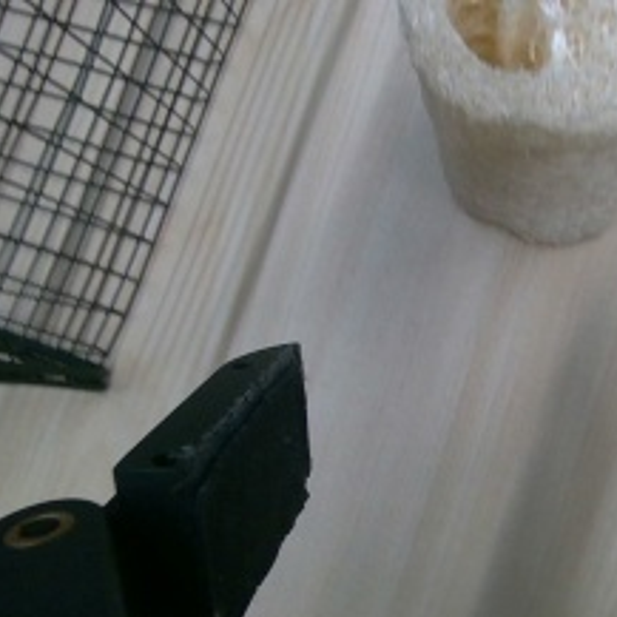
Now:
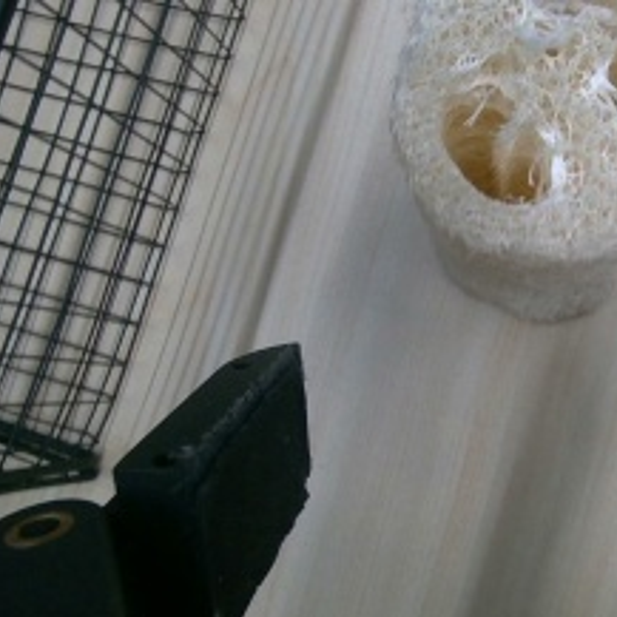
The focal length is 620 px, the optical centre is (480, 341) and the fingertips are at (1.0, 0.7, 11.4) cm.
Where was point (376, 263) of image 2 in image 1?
[385, 188]
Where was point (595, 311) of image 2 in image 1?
[600, 236]
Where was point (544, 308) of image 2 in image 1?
[548, 224]
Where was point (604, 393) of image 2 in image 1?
[605, 322]
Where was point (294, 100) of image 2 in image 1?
[312, 33]
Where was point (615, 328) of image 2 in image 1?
out of view
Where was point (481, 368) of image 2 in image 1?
[485, 292]
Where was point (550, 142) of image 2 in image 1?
[551, 16]
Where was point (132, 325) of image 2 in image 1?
[146, 243]
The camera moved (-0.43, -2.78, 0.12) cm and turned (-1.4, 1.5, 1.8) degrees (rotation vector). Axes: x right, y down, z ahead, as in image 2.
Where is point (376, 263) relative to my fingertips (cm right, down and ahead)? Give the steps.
In image 1: (385, 188)
Lens distortion: small
With the camera's turn undone = (385, 188) rotated by (1.4, -1.5, -1.8) degrees = (363, 174)
Parallax in y = 174 - 263 = -89 px
Pixels from centre = 174 - 341 = -167 px
Depth = (focal length · move down - pixels from centre · move ahead) / parallax = (620 · (-2.78) - (-167) · 0.12) / (-89) = (-1723.6 - (-20.04)) / (-89) = -1703.56 / (-89) = 19.1 cm
Right of the camera = (x - centre x) · depth / focal length = (376 - 480) · 19.1 / 620 = -3.2 cm
Down from the camera = (y - centre y) · depth / focal length = (263 - 341) · 19.1 / 620 = -2.4 cm
From the fingertips = (right, down, depth) - fingertips = (-3.2, -2.4, 19.1) - (1.0, 0.7, 11.4) = (-4.2, -3.1, 7.7) cm
Between the fingers? no
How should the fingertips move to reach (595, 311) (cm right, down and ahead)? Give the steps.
In image 1: (600, 236)
Lens distortion: small
With the camera's turn undone = (600, 236) rotated by (1.4, -1.5, -1.8) degrees = (580, 217)
Parallax in y = 217 - 311 = -94 px
Pixels from centre = 217 - 341 = -124 px
Depth = (focal length · move down - pixels from centre · move ahead) / parallax = (620 · (-2.78) - (-124) · 0.12) / (-94) = (-1723.6 - (-14.88)) / (-94) = -1708.72 / (-94) = 18.2 cm
Right of the camera = (x - centre x) · depth / focal length = (595 - 480) · 18.2 / 620 = 3.4 cm
Down from the camera = (y - centre y) · depth / focal length = (311 - 341) · 18.2 / 620 = -0.9 cm
From the fingertips = (right, down, depth) - fingertips = (3.4, -0.9, 18.2) - (1.0, 0.7, 11.4) = (2.4, -1.6, 6.8) cm
Between the fingers? no
